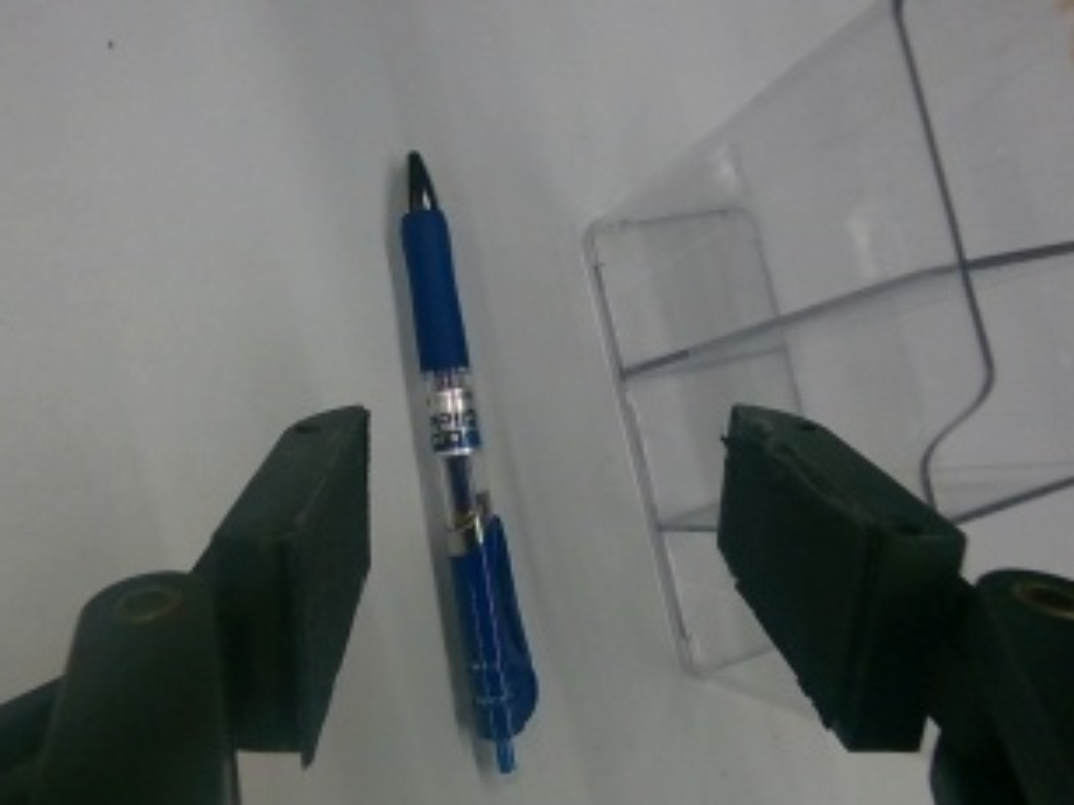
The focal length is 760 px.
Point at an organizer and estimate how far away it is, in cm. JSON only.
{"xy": [771, 306], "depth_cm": 14.6}
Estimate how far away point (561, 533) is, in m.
0.191
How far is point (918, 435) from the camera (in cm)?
23.2
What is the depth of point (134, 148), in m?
0.171
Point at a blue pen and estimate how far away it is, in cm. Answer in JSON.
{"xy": [502, 677], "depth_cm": 17.2}
